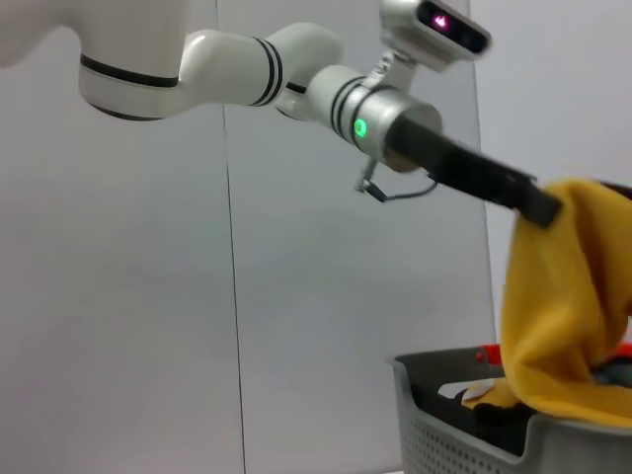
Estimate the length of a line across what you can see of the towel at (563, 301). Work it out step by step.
True size ≈ 15.3 cm
Edges: (548, 414), (581, 180)
Size in pixels = √((581 − 548)² + (414 − 180)²) = 236 px
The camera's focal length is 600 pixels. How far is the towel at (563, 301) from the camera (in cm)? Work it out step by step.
Distance = focal length × true size ÷ size in pixels = 600 × 15.3 ÷ 236 = 38.9 cm
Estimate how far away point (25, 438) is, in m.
0.73
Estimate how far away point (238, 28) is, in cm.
82.4
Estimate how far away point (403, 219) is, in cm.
88.4
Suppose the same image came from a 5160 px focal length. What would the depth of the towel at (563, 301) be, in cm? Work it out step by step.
Distance = focal length × true size ÷ size in pixels = 5160 × 15.3 ÷ 236 = 334.5 cm
